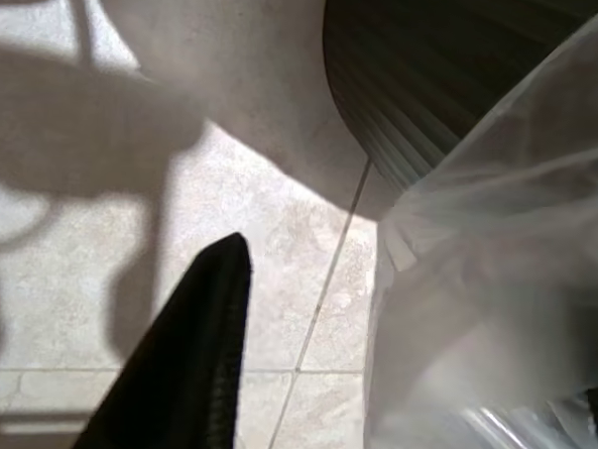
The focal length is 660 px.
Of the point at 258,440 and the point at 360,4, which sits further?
the point at 258,440

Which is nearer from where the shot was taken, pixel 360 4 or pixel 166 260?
pixel 360 4

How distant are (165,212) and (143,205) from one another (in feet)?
0.046

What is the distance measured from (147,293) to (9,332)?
85 millimetres

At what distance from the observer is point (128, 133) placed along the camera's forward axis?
0.380m

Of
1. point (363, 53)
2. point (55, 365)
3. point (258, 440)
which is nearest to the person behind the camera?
point (363, 53)

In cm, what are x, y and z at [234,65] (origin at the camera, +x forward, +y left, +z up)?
(38.1, 3.6, 8.8)

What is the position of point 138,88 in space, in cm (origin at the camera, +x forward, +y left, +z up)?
(37.1, 8.7, 7.3)

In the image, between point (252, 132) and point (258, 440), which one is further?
point (258, 440)

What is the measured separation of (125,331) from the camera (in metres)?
0.439

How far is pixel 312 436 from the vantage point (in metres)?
0.542

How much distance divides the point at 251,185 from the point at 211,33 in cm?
9.4

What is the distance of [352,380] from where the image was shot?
529mm

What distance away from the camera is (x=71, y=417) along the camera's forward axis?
45.5cm

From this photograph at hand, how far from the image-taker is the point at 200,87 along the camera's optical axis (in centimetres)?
38.1

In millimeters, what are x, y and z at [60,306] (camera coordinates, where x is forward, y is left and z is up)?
(414, 148, -51)

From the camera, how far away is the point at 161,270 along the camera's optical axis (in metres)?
0.426

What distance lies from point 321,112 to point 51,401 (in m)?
0.261

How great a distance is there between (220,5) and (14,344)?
0.239 meters

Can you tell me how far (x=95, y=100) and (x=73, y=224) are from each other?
0.075 meters

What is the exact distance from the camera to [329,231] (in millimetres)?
454

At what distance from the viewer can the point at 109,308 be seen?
426mm

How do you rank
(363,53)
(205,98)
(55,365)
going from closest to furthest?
(363,53), (205,98), (55,365)
